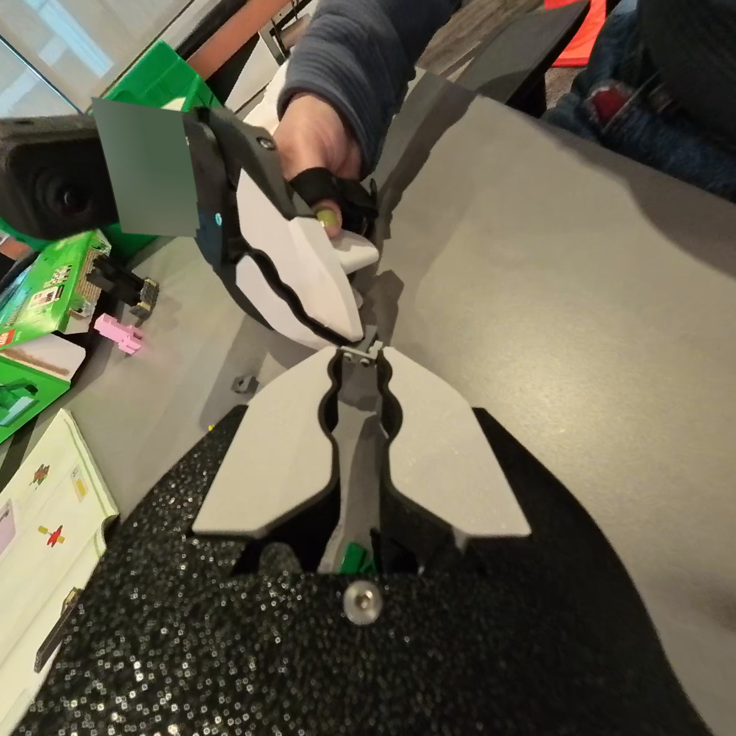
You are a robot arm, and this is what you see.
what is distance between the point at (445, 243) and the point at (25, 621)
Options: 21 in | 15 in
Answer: 15 in
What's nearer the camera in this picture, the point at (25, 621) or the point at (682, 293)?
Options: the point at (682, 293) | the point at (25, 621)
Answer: the point at (682, 293)
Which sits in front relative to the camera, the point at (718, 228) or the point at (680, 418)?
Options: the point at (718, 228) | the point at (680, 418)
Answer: the point at (680, 418)
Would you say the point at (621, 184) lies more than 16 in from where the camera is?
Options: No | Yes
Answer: No
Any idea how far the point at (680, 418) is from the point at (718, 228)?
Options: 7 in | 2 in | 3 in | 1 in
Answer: 3 in
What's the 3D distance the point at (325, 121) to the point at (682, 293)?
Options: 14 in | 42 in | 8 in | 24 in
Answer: 8 in
